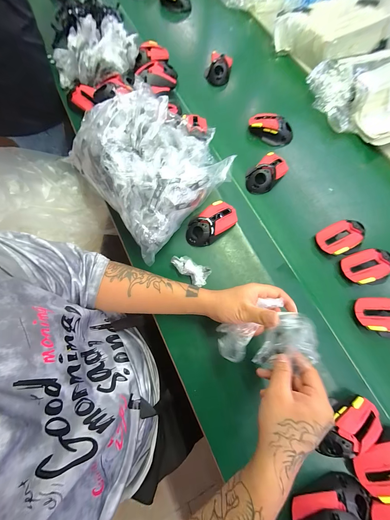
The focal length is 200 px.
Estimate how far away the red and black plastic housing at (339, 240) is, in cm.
44.2
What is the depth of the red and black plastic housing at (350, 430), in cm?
33.3
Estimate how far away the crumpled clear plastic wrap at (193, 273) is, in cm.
42.5
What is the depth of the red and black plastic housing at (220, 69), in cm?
59.6
